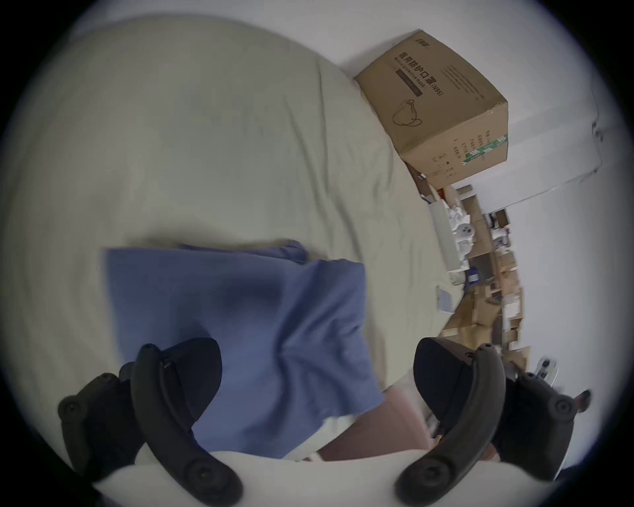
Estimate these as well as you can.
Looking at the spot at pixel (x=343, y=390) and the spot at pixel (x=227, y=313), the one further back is the spot at pixel (x=343, y=390).
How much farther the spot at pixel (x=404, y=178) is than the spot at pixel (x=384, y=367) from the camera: 285mm.
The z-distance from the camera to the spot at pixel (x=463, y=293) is 705mm.
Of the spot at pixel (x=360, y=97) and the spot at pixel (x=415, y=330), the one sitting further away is the spot at pixel (x=360, y=97).
